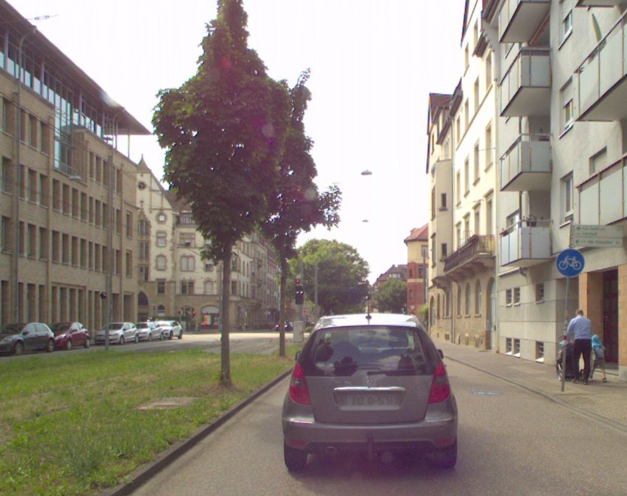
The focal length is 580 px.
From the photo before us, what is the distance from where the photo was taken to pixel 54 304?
39.0m

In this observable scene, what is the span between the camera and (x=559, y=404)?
10.3 m

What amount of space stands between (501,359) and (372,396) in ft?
57.6

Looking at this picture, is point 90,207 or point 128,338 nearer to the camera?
point 128,338

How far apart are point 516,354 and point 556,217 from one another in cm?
693

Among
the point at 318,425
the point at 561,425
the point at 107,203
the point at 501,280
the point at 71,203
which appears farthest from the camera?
the point at 107,203

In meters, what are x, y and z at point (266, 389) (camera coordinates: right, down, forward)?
(-1.00, 3.12, 12.71)

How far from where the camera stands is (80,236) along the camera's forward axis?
4266 cm

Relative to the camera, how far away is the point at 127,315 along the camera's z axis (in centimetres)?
5123

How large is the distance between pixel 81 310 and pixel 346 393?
40.7 m

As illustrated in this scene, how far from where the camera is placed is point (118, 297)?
48771 mm

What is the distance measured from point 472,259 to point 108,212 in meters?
30.6

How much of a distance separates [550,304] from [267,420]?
13.2 meters

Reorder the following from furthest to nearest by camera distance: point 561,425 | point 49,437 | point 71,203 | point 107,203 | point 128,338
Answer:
1. point 107,203
2. point 71,203
3. point 128,338
4. point 561,425
5. point 49,437

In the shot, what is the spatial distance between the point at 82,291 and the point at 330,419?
40.7 meters

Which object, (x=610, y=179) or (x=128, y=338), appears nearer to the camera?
(x=610, y=179)

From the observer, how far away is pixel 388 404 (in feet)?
17.7

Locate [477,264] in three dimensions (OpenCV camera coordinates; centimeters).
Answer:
(845, 90, 2910)

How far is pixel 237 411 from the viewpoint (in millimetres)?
9653

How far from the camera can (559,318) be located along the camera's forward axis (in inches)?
713

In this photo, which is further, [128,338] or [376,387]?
[128,338]

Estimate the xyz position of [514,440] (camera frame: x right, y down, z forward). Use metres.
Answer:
(2.55, 2.40, 6.89)

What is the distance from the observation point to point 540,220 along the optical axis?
18.8 meters
